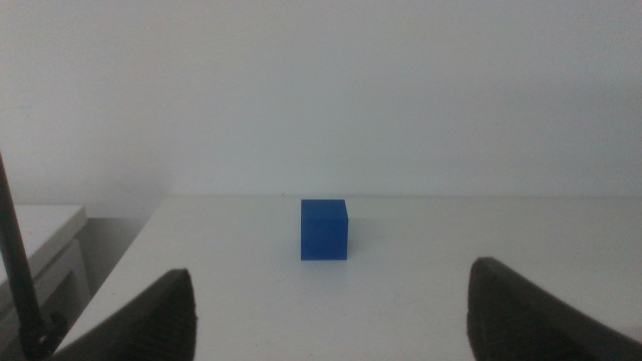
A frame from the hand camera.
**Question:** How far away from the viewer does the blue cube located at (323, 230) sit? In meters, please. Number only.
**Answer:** 0.477

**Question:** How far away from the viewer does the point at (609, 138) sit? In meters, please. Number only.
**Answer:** 0.618

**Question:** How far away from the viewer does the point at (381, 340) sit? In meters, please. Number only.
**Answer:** 0.383

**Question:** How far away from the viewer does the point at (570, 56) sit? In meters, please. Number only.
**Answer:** 0.576

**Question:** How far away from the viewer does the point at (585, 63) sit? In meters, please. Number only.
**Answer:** 0.579

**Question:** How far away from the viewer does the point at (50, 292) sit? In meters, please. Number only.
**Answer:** 0.539

